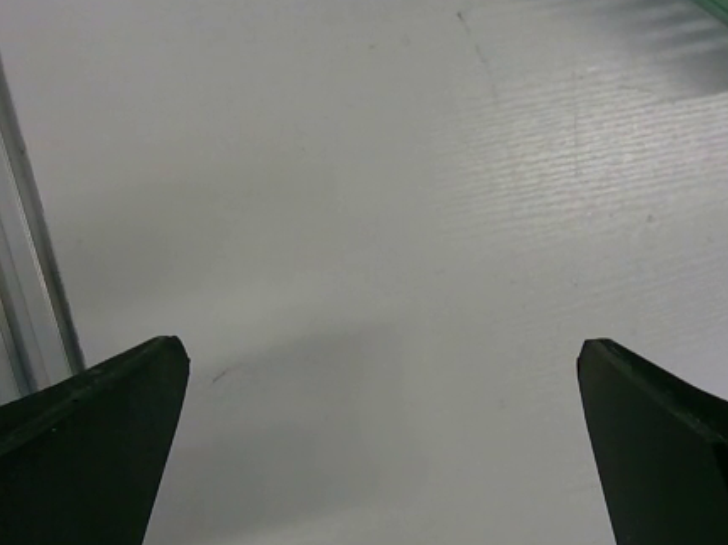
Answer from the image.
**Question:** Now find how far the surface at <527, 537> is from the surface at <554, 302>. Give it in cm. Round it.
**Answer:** 10 cm

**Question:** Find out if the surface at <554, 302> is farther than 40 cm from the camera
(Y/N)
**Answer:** N

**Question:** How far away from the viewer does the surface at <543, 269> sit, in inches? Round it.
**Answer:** 10 in

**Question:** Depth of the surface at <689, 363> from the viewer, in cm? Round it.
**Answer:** 27 cm

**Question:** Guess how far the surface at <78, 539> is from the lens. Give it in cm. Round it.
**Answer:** 11 cm

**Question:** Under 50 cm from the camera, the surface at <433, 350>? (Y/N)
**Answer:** Y

